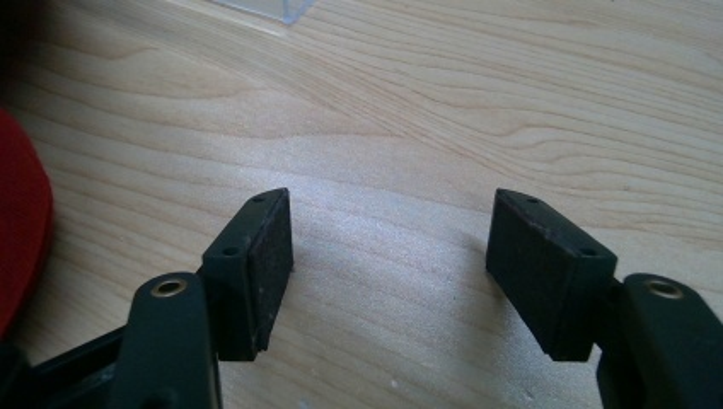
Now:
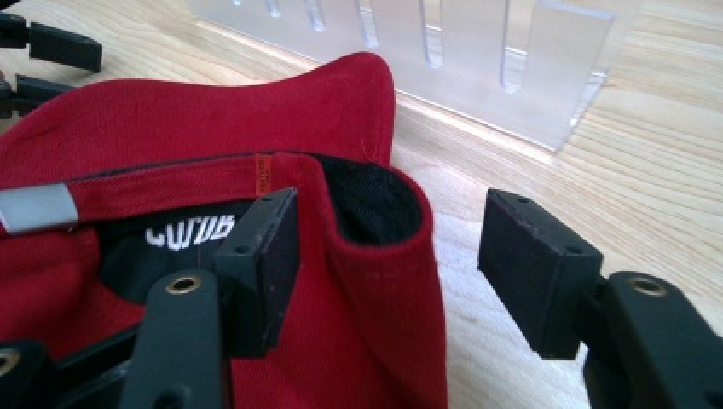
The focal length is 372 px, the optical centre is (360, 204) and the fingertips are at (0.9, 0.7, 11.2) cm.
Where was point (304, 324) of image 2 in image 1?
out of view
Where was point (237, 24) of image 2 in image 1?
out of view
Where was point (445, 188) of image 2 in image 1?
[163, 70]
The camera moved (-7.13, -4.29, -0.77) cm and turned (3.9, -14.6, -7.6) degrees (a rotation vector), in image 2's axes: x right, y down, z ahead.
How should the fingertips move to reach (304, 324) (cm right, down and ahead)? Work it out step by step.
Same point in image 1: out of view, so can't triangulate
Estimated depth ≈ 12.5 cm
Right of the camera = (x - centre x) * depth / focal length = (304 - 360) * 12.5 / 372 = -1.9 cm
Down from the camera = (y - centre y) * depth / focal length = (324 - 204) * 12.5 / 372 = 4.0 cm
From the fingertips = (right, down, depth) - fingertips = (-1.9, 4.0, 12.5) - (0.9, 0.7, 11.2) = (-2.8, 3.3, 1.3) cm
Between the fingers? no
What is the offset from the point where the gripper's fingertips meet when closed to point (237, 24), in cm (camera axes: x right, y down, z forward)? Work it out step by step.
Same point in image 1: out of view, so can't triangulate
Estimated depth ≈ 27.0 cm
Right of the camera = (x - centre x) * depth / focal length = (237 - 360) * 27.0 / 372 = -8.9 cm
Down from the camera = (y - centre y) * depth / focal length = (24 - 204) * 27.0 / 372 = -13.1 cm
From the fingertips = (right, down, depth) - fingertips = (-8.9, -13.1, 27.0) - (0.9, 0.7, 11.2) = (-9.8, -13.8, 15.8) cm
Between the fingers? no
